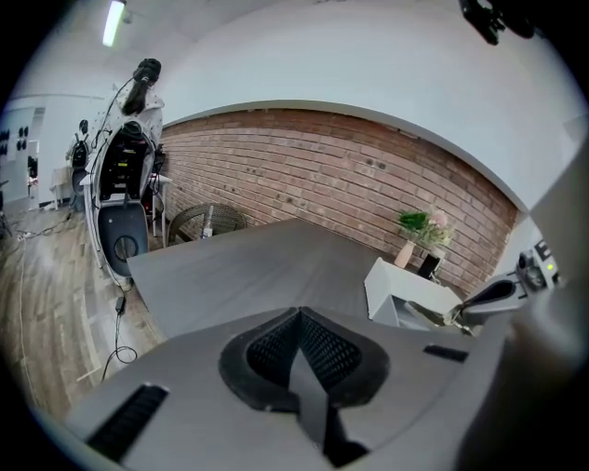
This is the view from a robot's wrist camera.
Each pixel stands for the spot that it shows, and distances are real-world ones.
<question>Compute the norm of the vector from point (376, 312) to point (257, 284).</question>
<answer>22.7 cm.</answer>
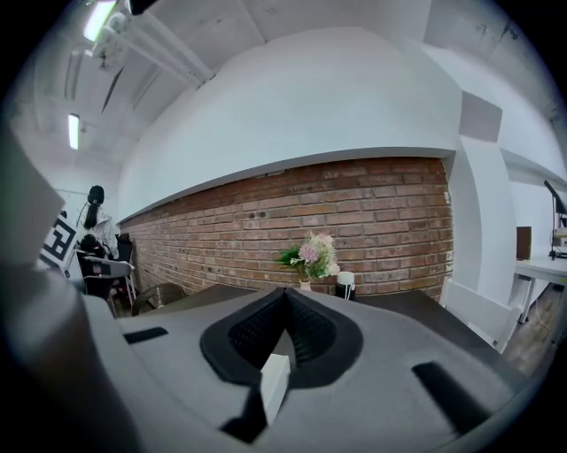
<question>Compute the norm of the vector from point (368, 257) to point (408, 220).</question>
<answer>27.5 cm.</answer>
